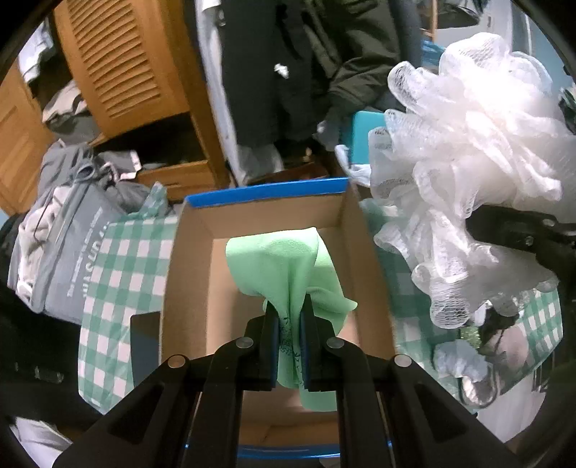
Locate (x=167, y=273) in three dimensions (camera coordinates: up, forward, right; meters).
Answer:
(-0.034, 0.221, -0.134)

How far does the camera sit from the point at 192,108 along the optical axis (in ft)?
1.727

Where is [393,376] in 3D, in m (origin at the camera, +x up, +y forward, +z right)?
(-0.045, 0.059, 0.036)

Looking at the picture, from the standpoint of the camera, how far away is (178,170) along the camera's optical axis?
72.5 centimetres

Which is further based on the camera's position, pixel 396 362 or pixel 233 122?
pixel 233 122

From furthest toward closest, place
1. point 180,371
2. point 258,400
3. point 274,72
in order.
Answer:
point 274,72 → point 258,400 → point 180,371

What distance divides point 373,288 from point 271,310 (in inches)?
6.16

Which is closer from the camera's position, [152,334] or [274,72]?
[152,334]

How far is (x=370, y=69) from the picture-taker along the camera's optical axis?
1.147ft

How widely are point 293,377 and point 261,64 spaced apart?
0.545 metres

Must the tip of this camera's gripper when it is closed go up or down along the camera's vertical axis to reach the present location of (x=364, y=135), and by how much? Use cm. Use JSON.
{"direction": "up", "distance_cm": 28.6}

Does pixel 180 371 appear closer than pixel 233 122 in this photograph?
Yes

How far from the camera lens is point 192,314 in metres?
0.259

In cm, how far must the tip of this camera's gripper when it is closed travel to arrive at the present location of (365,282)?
14.9

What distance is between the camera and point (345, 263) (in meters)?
0.320

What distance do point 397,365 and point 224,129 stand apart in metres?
0.665

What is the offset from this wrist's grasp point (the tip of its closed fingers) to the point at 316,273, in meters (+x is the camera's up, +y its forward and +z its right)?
(0.016, 0.003, 0.019)

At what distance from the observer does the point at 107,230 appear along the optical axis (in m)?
0.390

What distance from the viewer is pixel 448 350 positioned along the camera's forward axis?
215 mm

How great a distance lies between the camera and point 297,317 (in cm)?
10.1

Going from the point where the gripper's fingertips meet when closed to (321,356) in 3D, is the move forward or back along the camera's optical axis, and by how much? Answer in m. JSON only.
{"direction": "back", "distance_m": 0.057}

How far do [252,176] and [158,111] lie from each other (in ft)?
1.321

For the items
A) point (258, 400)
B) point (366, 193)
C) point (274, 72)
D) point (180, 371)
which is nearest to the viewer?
point (180, 371)

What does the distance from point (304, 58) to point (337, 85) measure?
10.3 cm

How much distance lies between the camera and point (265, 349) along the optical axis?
7.6cm

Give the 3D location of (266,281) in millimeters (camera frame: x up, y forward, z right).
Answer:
(-19, 107, -10)

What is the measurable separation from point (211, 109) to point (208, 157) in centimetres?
17.1
